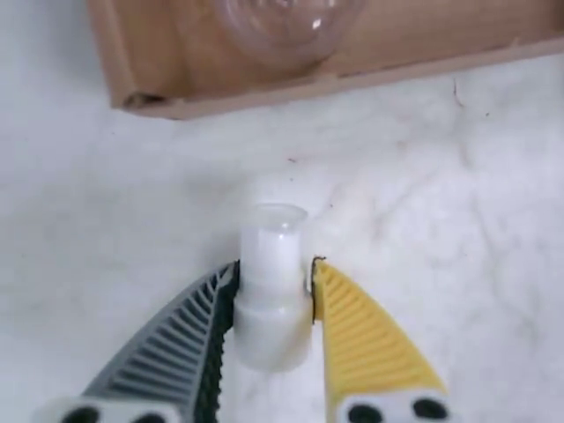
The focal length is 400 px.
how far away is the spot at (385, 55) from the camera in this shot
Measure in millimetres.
135 millimetres
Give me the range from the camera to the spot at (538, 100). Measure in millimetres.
142 millimetres
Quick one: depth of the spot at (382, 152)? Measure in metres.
0.141 metres
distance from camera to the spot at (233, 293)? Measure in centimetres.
12.1 centimetres
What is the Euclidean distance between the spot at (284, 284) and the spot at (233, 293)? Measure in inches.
0.6 inches
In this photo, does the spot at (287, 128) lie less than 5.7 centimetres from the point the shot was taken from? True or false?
false
